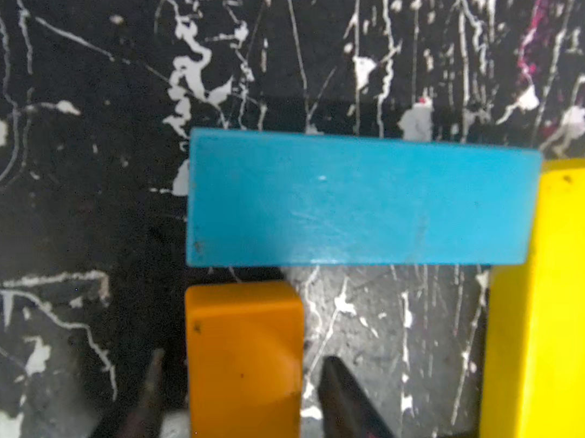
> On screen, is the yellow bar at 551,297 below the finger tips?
no
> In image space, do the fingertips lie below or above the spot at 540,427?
above
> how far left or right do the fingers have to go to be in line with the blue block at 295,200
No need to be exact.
right: 1 cm
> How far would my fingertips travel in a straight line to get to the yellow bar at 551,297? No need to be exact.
around 8 cm
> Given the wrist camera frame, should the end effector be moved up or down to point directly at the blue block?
up
